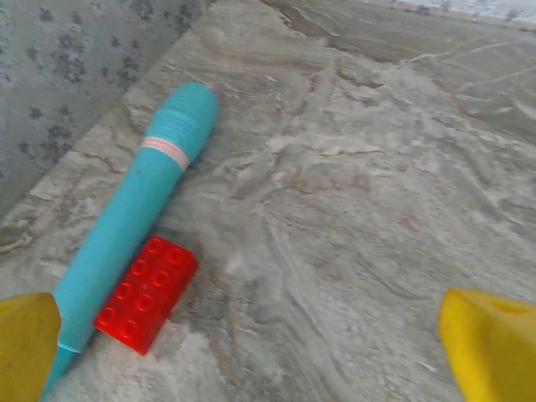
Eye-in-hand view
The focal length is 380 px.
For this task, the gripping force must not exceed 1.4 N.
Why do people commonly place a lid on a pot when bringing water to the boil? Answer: A lid retains heat, so the water boils sooner.
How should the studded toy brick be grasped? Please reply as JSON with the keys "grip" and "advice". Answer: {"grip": "gentle but firm", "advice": "Grasp it by two opposite flat sides and avoid disturbing the neighbouring object."}
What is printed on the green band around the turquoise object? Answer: The band is pink, not green.
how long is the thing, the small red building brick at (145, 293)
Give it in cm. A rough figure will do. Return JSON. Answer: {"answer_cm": 6}
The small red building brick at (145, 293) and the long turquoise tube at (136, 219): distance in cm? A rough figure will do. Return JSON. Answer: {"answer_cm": 5}
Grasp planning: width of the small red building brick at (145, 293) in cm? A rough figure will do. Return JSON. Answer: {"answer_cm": 4}
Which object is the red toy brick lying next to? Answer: The red toy brick is lying next to the long turquoise object.
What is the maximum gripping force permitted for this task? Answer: The maximum gripping force permitted is 1.4 N.
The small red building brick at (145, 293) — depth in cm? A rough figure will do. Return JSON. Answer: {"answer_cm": 22}
